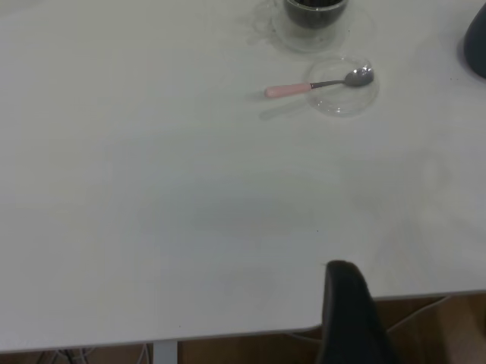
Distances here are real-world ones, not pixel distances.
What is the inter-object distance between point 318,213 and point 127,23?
1.177 feet

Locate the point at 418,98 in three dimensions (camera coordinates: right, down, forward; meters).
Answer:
(0.204, -0.106, 0.559)

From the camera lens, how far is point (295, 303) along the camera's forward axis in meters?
0.460

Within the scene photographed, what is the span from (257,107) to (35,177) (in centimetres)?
26.5

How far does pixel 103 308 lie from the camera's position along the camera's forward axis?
0.460 m

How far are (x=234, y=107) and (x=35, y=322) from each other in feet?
1.030

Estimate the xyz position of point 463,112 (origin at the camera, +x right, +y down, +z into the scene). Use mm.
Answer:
(252, -88, 550)

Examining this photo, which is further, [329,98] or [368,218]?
[329,98]

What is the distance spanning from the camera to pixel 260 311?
0.457 m

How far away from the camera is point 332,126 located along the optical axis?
546mm

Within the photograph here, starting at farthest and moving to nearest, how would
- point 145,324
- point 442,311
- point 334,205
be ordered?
point 442,311
point 334,205
point 145,324

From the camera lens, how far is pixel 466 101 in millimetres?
556

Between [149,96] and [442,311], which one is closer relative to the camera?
[149,96]

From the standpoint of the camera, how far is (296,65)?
0.585 metres

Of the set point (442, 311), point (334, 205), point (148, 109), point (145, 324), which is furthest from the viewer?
point (442, 311)

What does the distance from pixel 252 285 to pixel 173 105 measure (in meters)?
0.238

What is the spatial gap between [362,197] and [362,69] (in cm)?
17.2

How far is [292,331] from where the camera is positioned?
456mm

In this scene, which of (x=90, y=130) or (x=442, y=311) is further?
(x=442, y=311)

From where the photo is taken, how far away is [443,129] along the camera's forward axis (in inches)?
21.31

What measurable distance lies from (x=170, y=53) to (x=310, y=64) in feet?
0.586

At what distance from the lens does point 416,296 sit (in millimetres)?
465

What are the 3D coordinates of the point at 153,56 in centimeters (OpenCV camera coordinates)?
(-12.1, -16.7, 59.4)
